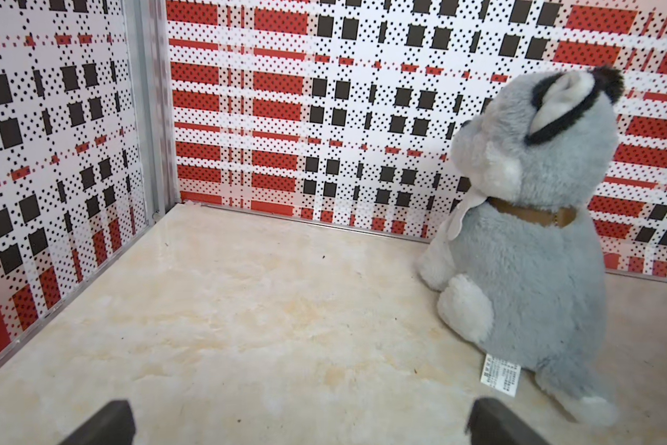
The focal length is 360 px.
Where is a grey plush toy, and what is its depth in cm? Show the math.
Pixel: (510, 263)
Endpoints: (517, 363), (522, 76)
Span in pixels = √((522 - 517)² + (363 - 76)²) = 287 px
True span ≈ 21.7 cm
Depth = focal length · true span / span in pixels = 360 · 21.7 / 287 = 27.2 cm
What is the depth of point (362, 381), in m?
0.29
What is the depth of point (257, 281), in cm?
38.4
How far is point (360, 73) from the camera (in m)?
0.46
